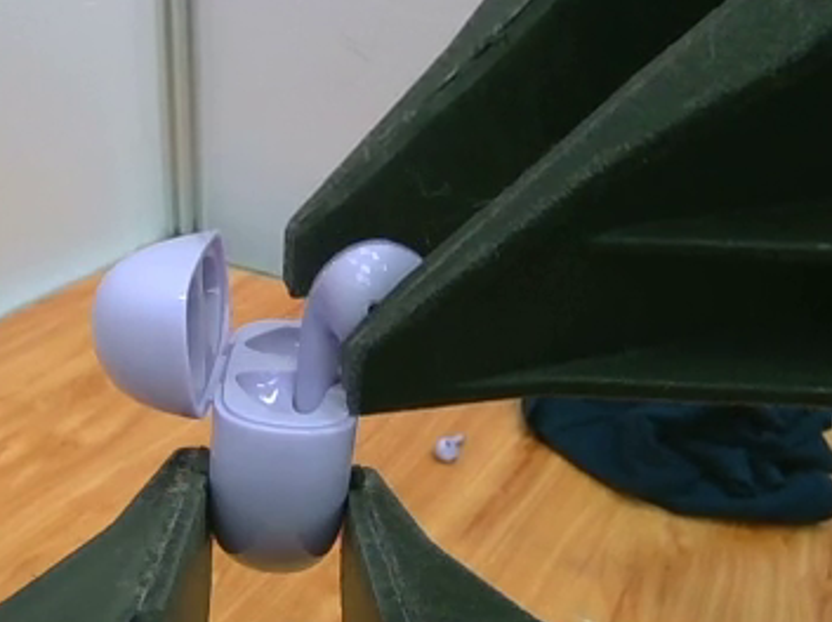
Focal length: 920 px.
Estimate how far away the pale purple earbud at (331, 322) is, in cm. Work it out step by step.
Actual span ~ 2.2 cm
Opposite edges: (298, 370), (388, 241)
Apparent span = sqrt((388 - 298)**2 + (370 - 241)**2) = 157 px
Distance = focal length * actual span / apparent span = 920 * 2.2 / 157 = 12.9 cm
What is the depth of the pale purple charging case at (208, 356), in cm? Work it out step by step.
Actual span ~ 4.9 cm
Opposite edges: (139, 252), (332, 543)
Apparent span = sqrt((332 - 139)**2 + (543 - 252)**2) = 349 px
Distance = focal length * actual span / apparent span = 920 * 4.9 / 349 = 12.9 cm
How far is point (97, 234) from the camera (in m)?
0.92
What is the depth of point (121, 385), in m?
0.13
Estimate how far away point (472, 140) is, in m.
0.14
